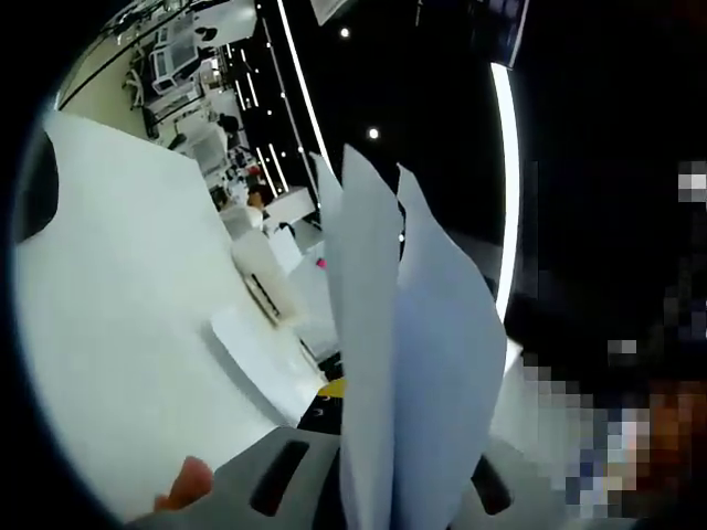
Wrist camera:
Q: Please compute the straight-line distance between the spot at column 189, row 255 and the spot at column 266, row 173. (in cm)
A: about 655.7 cm
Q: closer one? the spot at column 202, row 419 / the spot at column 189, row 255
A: the spot at column 202, row 419
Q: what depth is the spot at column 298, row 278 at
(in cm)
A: about 129.2 cm
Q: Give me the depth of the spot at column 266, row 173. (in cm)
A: about 568.5 cm
